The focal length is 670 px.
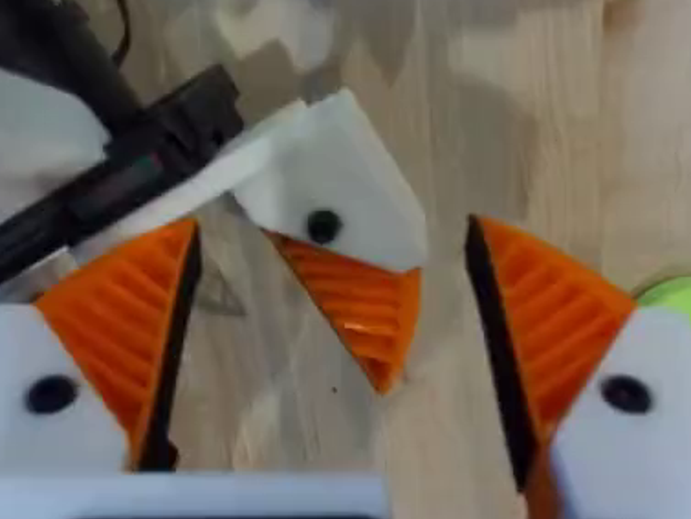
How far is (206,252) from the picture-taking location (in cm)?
40.0

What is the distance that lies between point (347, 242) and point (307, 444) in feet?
0.93

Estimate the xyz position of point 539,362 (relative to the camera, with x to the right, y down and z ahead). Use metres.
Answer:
(0.050, 0.027, 0.178)

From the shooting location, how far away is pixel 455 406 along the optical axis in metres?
0.43

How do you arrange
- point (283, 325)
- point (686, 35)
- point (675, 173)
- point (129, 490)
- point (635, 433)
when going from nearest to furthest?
point (129, 490) → point (635, 433) → point (686, 35) → point (675, 173) → point (283, 325)

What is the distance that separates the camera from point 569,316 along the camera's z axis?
0.18m

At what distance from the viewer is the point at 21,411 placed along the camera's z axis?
12.2 cm

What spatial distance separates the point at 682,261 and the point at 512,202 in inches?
4.16

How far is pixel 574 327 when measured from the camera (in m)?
0.18

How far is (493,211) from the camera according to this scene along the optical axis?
382 millimetres

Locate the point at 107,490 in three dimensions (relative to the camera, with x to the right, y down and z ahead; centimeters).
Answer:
(-3.6, 3.5, 10.3)

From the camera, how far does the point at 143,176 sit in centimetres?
17.7

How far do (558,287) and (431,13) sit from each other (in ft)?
0.67

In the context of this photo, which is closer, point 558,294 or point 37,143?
point 37,143

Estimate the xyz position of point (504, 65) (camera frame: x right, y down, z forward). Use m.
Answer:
(0.084, -0.103, 0.351)

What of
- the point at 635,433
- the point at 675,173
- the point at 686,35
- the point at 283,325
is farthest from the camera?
the point at 283,325

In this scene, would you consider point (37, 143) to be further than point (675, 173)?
No

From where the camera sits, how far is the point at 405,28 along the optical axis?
34.6 centimetres

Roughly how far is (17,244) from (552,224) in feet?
0.94

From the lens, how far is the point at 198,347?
42.5cm

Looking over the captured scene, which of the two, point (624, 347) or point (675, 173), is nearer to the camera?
point (624, 347)

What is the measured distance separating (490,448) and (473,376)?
0.183 feet

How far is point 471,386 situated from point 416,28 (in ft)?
0.72
